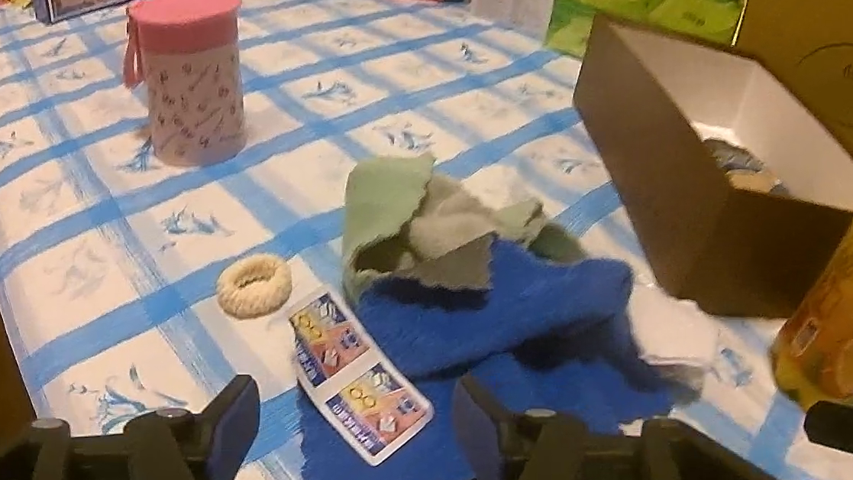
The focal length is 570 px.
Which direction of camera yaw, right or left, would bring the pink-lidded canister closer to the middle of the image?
left
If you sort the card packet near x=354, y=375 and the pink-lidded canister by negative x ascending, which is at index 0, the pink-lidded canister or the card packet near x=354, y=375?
the card packet
